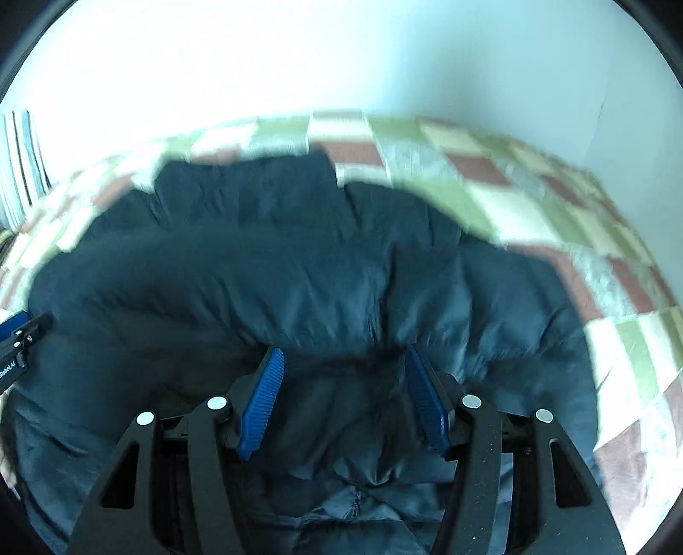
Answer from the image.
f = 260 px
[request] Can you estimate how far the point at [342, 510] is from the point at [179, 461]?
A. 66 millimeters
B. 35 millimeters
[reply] A
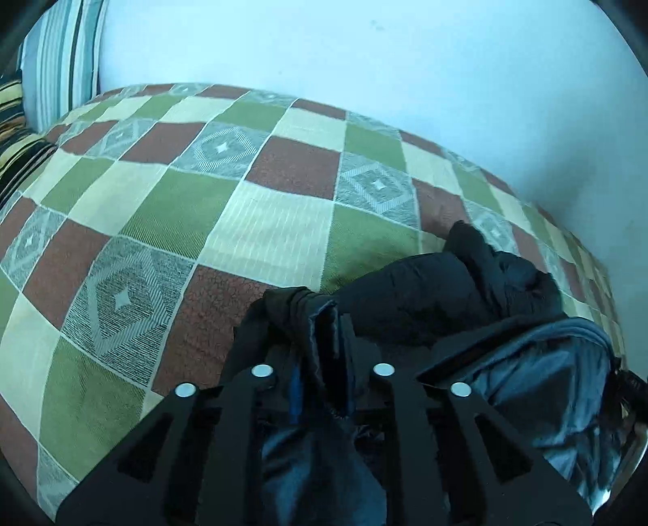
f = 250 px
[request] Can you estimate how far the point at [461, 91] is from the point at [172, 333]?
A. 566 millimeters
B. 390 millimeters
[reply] A
